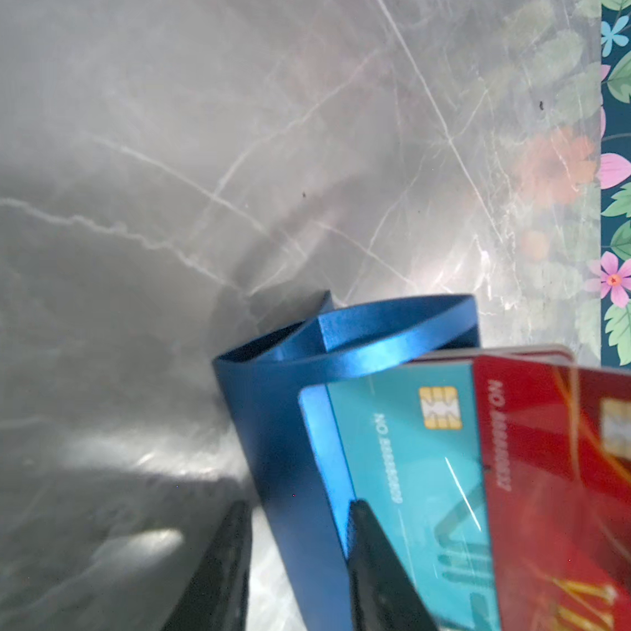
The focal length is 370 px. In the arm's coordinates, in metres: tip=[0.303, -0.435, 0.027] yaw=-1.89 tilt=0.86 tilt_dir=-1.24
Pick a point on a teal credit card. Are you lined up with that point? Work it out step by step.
Teal credit card: pixel (406, 418)
Spot straight below the gripper: (301, 523)
Gap right in the image: about 0.013 m
Gap up in the image: about 0.027 m
Image right, in the arm's axes = (cos(yaw), sin(yaw)) = (cos(-1.89), sin(-1.89)) = (-0.314, -0.949)
Image up, in the arm's axes = (-sin(yaw), cos(yaw)) = (0.949, -0.314)
Move = gap right * image right + gap up * image up = 0.013 * (-0.314, -0.949) + 0.027 * (0.949, -0.314) = (0.022, -0.021) m
New position = tip + move = (0.303, -0.435) + (0.022, -0.021) = (0.325, -0.456) m
Length of the move = sqrt(0.022^2 + (-0.021)^2) = 0.030 m
Lined up (within 0.02 m)? 0.030 >= 0.02, so no
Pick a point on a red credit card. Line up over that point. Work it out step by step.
Red credit card: pixel (628, 464)
Spot straight below the gripper: (301, 523)
Gap right in the image: about 0.025 m
Gap up in the image: about 0.024 m
Image right, in the arm's axes = (cos(yaw), sin(yaw)) = (cos(-1.89), sin(-1.89)) = (-0.314, -0.949)
Image up, in the arm's axes = (-sin(yaw), cos(yaw)) = (0.949, -0.314)
Move = gap right * image right + gap up * image up = 0.025 * (-0.314, -0.949) + 0.024 * (0.949, -0.314) = (0.015, -0.031) m
New position = tip + move = (0.303, -0.435) + (0.015, -0.031) = (0.318, -0.466) m
Length of the move = sqrt(0.015^2 + (-0.031)^2) = 0.034 m
Lined up to begin with (within 0.02 m)? 0.034 >= 0.02, so no
